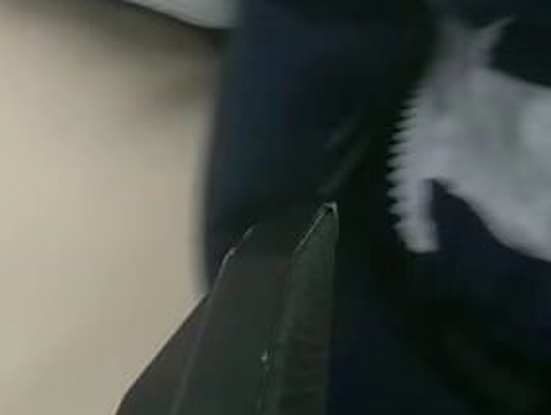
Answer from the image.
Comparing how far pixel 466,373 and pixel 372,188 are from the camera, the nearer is pixel 466,373.
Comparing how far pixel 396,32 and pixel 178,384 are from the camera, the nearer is pixel 178,384.
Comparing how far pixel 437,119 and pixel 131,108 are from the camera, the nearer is pixel 437,119.
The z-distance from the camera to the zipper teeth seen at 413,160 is 6 in.
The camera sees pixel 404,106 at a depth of 6 in.
